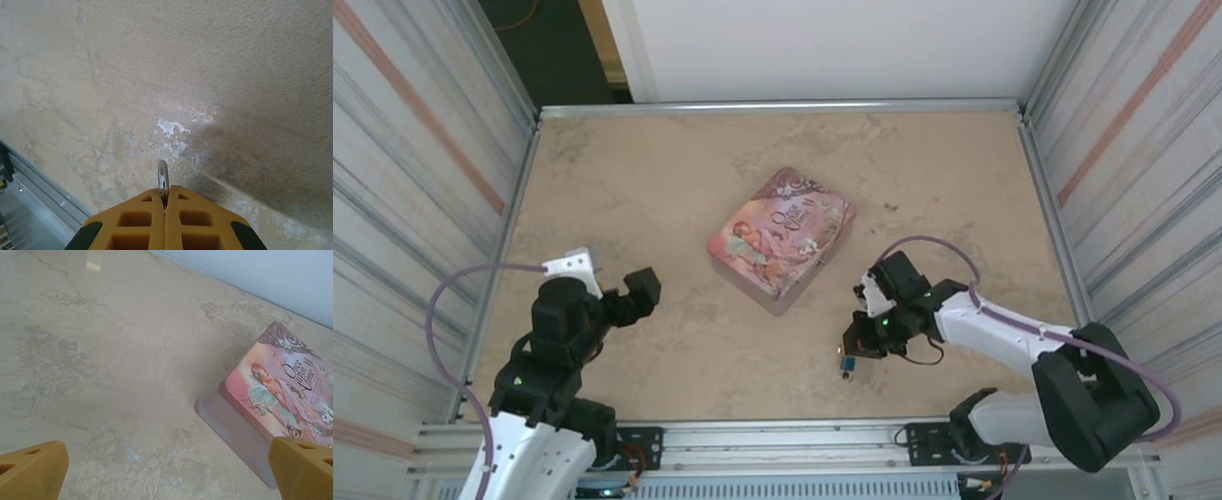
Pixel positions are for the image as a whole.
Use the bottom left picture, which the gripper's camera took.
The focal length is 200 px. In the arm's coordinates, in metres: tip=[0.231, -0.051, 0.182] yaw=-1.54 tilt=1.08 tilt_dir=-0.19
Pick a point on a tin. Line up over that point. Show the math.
Tin: at (283, 401)
Where the gripper would land: (107, 481)
Error right in the picture ≈ 0.213 m
Error up in the picture ≈ 0.101 m
Picture right, in the arm's axes = (cos(yaw), sin(yaw)) = (cos(-1.54), sin(-1.54)) = (0.031, -1.000)
Picture up, in the arm's axes = (-sin(yaw), cos(yaw)) = (1.000, 0.031)
Move = error right · picture right + error up · picture up = 0.213 · (0.031, -1.000) + 0.101 · (1.000, 0.031) = (0.108, -0.210) m
Goal = tip + move = (0.231, -0.051) + (0.108, -0.210) = (0.339, -0.261) m
Distance to move = √(0.108² + (-0.210)²) = 0.236 m
Lined up already (within 0.02 m)? 0.236 ≥ 0.02, so no
